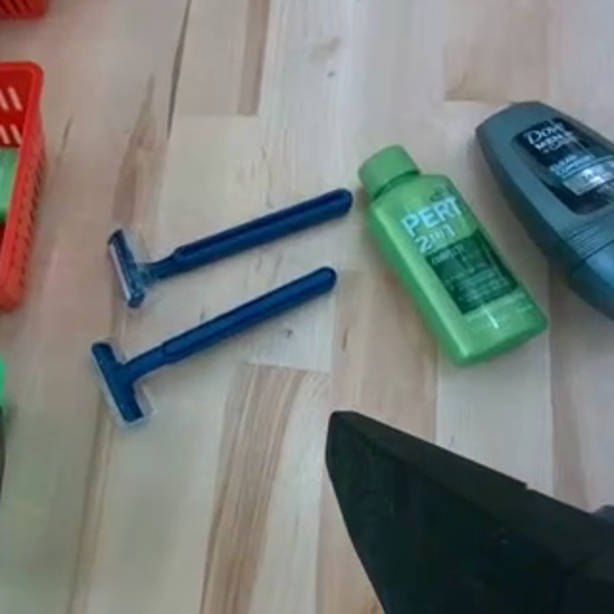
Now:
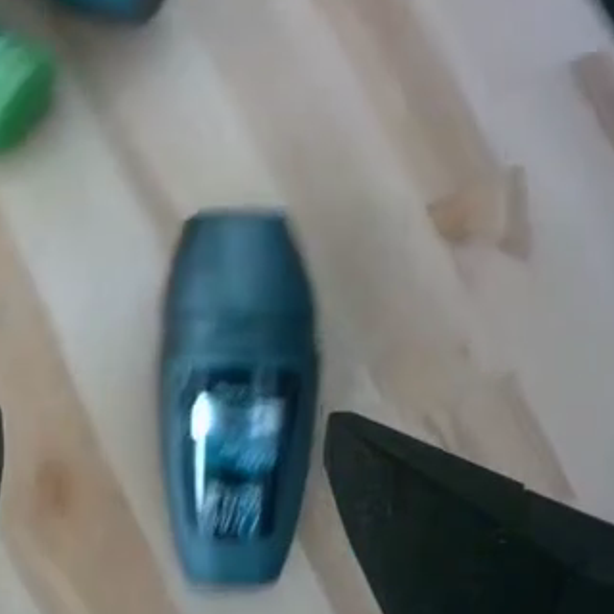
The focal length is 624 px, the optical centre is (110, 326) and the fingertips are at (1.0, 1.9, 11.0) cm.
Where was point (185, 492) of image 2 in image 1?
out of view
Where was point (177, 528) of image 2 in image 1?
out of view
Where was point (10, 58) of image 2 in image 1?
[515, 314]
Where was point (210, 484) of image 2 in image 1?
out of view
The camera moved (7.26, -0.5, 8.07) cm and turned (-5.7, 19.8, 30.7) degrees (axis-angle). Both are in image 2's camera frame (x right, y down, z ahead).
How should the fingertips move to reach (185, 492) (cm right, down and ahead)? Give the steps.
Same point in image 1: out of view, so can't triangulate
Depth by eye ≈ 17.2 cm
Right of the camera = (x − centre x) × depth / focal length = (185 − 110) × 17.2 / 624 = 2.1 cm
Down from the camera = (y − centre y) × depth / focal length = (492 − 326) × 17.2 / 624 = 4.6 cm
From the fingertips = (right, down, depth) − fingertips = (2.1, 4.6, 17.2) − (1.0, 1.9, 11.0) = (1.1, 2.7, 6.2) cm
Between the fingers? no
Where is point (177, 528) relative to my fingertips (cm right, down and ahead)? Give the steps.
Same point in image 1: out of view, so can't triangulate
Depth by eye ≈ 17.8 cm
Right of the camera = (x − centre x) × depth / focal length = (177 − 110) × 17.8 / 624 = 1.9 cm
Down from the camera = (y − centre y) × depth / focal length = (528 − 326) × 17.8 / 624 = 5.8 cm
From the fingertips = (right, down, depth) − fingertips = (1.9, 5.8, 17.8) − (1.0, 1.9, 11.0) = (0.9, 3.9, 6.8) cm
Between the fingers? no
